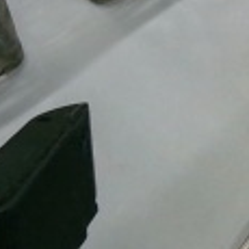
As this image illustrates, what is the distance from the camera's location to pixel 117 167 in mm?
209

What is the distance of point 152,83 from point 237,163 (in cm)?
5.8

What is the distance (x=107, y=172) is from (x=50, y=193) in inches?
5.00

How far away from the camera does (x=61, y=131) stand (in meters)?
0.088

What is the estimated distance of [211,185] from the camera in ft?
0.659

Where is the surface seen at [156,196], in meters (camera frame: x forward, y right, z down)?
(0.200, 0.014, 0.030)

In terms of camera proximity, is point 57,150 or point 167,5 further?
point 167,5

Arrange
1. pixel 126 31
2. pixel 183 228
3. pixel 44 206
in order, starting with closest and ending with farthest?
pixel 44 206 < pixel 183 228 < pixel 126 31

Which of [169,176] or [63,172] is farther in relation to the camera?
[169,176]

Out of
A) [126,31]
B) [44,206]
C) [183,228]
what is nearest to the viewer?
[44,206]

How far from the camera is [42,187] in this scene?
79mm

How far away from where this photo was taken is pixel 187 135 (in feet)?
0.702

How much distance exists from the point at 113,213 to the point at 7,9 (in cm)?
9.8

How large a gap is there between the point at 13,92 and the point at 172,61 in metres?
0.076

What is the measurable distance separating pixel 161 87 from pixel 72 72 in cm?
4.4

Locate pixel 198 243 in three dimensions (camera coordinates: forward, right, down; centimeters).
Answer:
(18.9, 3.0, 4.8)

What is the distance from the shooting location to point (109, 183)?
0.206m

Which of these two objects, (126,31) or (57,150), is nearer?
(57,150)

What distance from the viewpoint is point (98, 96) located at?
229mm

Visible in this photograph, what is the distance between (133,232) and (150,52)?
92 millimetres

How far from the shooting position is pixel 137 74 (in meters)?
0.234

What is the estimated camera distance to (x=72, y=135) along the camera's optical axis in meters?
0.090

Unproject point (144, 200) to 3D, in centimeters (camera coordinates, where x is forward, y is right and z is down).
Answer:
(20.0, 0.9, 3.1)
